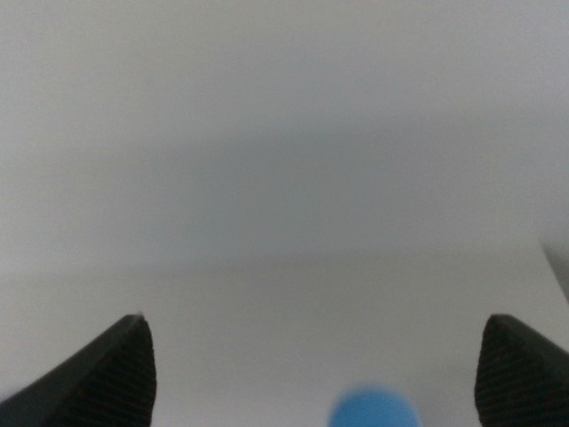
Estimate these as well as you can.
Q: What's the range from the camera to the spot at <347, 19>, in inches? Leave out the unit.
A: 19.4
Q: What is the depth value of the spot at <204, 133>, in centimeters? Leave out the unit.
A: 56.8
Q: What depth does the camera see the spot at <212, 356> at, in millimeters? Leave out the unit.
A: 564
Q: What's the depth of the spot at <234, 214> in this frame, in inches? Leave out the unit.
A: 24.8
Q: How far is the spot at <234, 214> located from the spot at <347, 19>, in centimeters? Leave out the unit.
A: 25.4
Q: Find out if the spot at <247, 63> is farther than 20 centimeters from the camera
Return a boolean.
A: true
